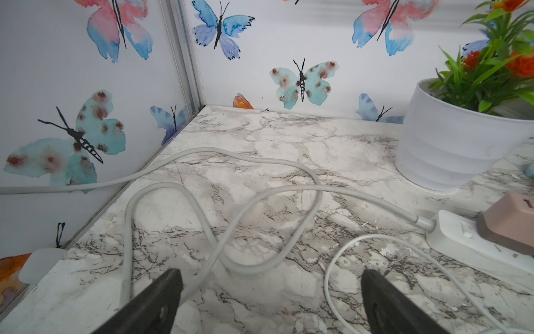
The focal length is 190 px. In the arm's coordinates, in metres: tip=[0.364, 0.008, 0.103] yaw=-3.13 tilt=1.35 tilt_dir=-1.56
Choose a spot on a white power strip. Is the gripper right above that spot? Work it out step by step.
White power strip: at (462, 240)
Where the gripper would land: (266, 330)
Gap right in the image ≈ 0.199 m
Gap up in the image ≈ 0.064 m
Image right, in the arm's axes = (cos(yaw), sin(yaw)) = (cos(-3.13), sin(-3.13)) = (-1.000, -0.012)
Image up, in the arm's axes = (-sin(yaw), cos(yaw)) = (0.012, -1.000)
Move = gap right × image right + gap up × image up = 0.199 × (-1.000, -0.012) + 0.064 × (0.012, -1.000) = (-0.198, -0.066) m
New position = tip + move = (0.364, 0.008) + (-0.198, -0.066) = (0.166, -0.058) m
Distance to move = √((-0.198)² + (-0.066)²) = 0.209 m
Lined up (within 0.02 m)? 0.209 ≥ 0.02, so no
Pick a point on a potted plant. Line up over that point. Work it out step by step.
Potted plant: at (451, 144)
Where the gripper would land: (266, 330)
Gap right in the image ≈ 0.213 m
Gap up in the image ≈ 0.146 m
Image right, in the arm's axes = (cos(yaw), sin(yaw)) = (cos(-3.13), sin(-3.13)) = (-1.000, -0.012)
Image up, in the arm's axes = (-sin(yaw), cos(yaw)) = (0.012, -1.000)
Move = gap right × image right + gap up × image up = 0.213 × (-1.000, -0.012) + 0.146 × (0.012, -1.000) = (-0.211, -0.149) m
New position = tip + move = (0.364, 0.008) + (-0.211, -0.149) = (0.153, -0.141) m
Distance to move = √((-0.211)² + (-0.149)²) = 0.258 m
Lined up already (within 0.02 m)? 0.258 ≥ 0.02, so no
